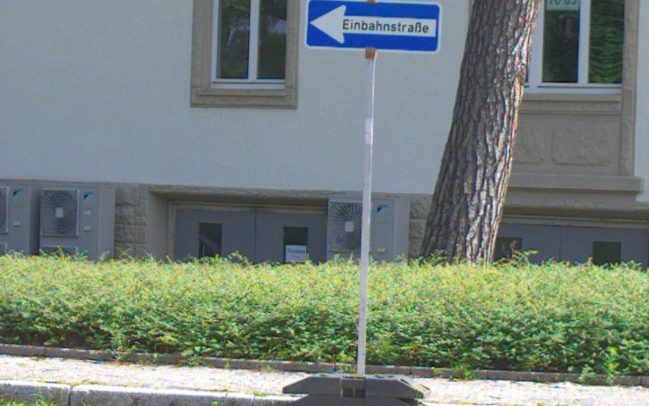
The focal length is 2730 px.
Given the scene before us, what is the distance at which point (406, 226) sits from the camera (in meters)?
31.6

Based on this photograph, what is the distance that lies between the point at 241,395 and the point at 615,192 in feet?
48.3

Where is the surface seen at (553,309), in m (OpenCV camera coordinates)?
(1.52, 0.70, 18.12)

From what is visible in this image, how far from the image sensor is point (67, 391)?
655 inches

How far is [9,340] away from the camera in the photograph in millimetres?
18630

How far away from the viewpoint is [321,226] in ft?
109

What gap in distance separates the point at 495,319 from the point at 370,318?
2.73ft

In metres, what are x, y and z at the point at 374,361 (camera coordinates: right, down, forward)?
(0.33, 1.03, 17.96)

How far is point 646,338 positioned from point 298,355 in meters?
2.29

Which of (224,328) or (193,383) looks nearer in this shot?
(193,383)

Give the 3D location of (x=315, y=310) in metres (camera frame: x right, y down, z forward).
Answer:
(-0.06, 0.71, 18.22)

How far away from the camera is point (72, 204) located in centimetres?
3417

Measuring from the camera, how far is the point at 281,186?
33068mm

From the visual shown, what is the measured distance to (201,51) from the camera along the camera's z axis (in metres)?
33.7

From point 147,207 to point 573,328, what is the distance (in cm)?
1658

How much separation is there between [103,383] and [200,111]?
56.1 feet

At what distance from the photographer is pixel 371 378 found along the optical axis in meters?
17.9

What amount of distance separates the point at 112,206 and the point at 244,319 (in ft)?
51.5

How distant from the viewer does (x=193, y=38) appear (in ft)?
111

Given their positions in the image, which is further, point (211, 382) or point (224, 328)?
point (224, 328)

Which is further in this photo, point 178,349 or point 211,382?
point 178,349
